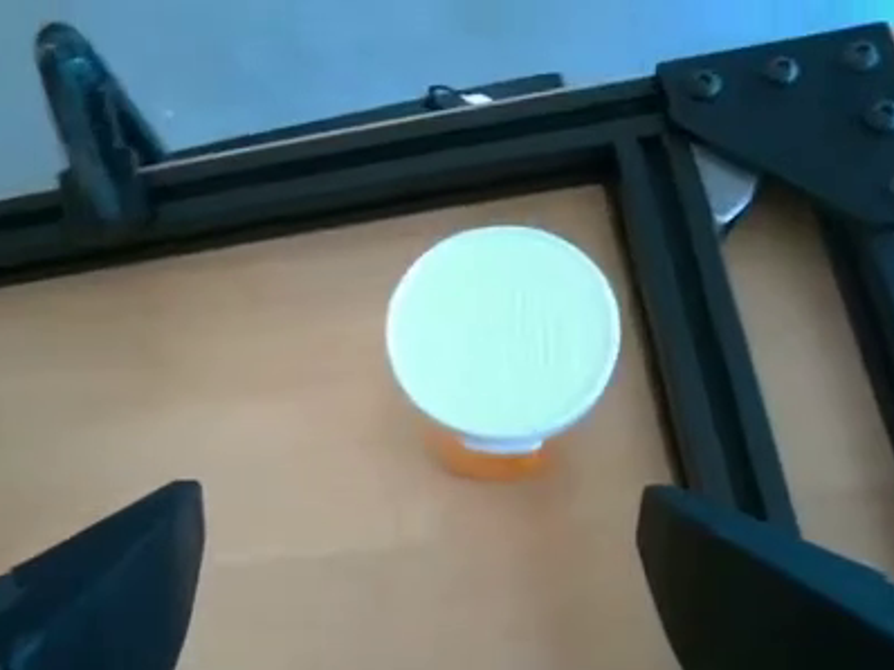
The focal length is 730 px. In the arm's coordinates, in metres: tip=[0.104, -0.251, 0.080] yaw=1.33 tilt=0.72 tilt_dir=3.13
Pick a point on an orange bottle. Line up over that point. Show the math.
Orange bottle: at (504, 356)
Where the gripper would land: (456, 581)
Error right in the image: about 0.015 m
Error up in the image: about 0.037 m
Image right, in the arm's axes = (cos(yaw), sin(yaw)) = (cos(1.33), sin(1.33)) = (0.238, 0.971)
Image up, in the arm's axes = (-sin(yaw), cos(yaw)) = (-0.971, 0.238)
Move = error right * image right + error up * image up = 0.015 * (0.238, 0.971) + 0.037 * (-0.971, 0.238) = (-0.032, 0.023) m
Goal = tip + move = (0.104, -0.251) + (-0.032, 0.023) = (0.072, -0.228) m
Distance to move = sqrt((-0.032)^2 + 0.023^2) = 0.039 m
Lined up to begin with (within 0.02 m)? 0.039 >= 0.02, so no
